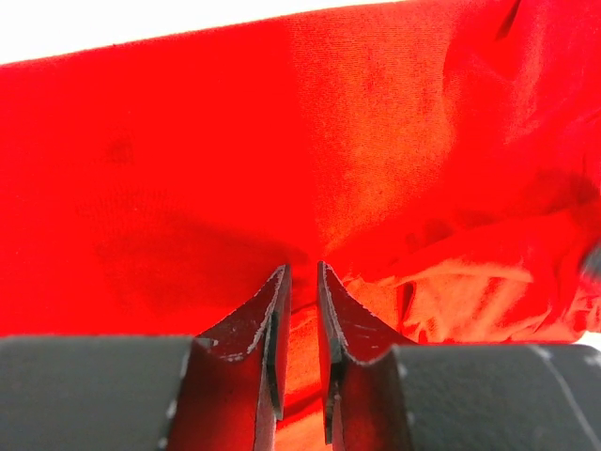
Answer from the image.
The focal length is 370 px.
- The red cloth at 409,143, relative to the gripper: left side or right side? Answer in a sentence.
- The side of the gripper that the red cloth at 409,143 is on is the right.
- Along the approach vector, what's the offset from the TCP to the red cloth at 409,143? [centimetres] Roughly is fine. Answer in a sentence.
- Along the tool axis, the red cloth at 409,143 sits beyond the tool tip by 6 centimeters.
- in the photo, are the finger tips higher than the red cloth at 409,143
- No.
